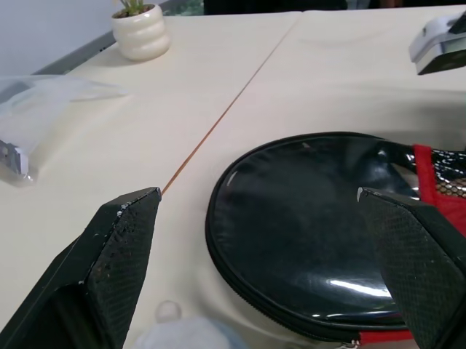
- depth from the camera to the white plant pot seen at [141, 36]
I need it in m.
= 0.489
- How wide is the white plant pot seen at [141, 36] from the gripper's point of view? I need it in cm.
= 8.7
